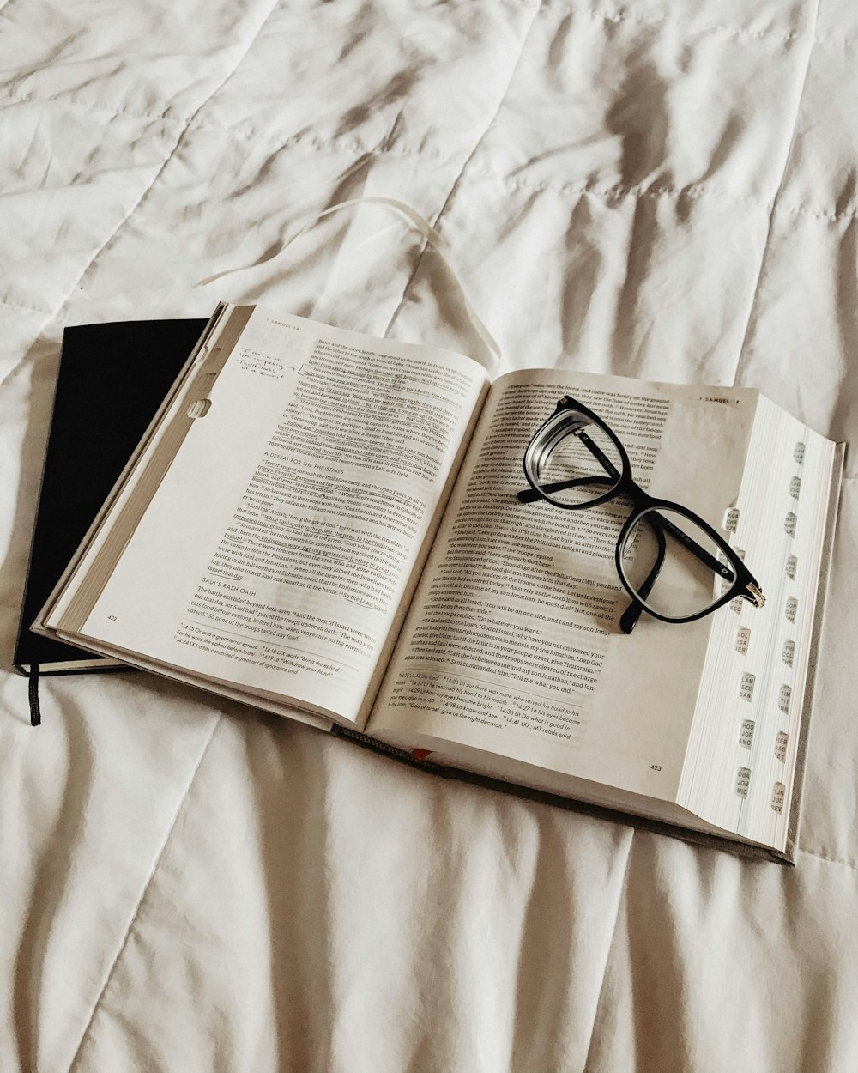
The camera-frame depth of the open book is 67.1 centimetres.
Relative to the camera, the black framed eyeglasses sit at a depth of 67.2 centimetres.
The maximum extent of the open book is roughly 32.8 centimetres.
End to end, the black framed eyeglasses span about 13.1 centimetres.
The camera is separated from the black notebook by 74.8 centimetres.
